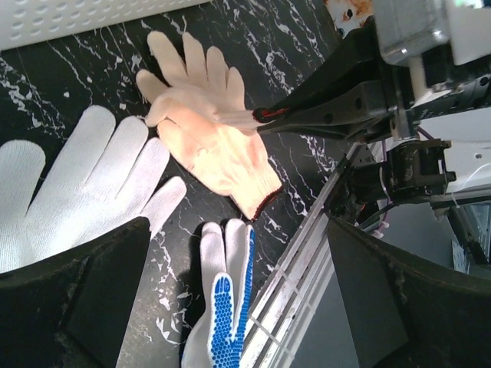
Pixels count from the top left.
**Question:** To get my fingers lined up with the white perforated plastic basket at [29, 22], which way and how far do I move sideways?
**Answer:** Left 15.4 cm.

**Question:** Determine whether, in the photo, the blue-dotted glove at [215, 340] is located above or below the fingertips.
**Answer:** Below.

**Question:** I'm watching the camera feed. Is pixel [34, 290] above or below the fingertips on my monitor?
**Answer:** Below.

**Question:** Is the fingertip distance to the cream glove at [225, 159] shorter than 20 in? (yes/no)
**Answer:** Yes.

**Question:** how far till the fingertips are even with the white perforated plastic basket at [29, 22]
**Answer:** About 14.9 cm.

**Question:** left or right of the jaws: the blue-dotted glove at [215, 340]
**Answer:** Left.

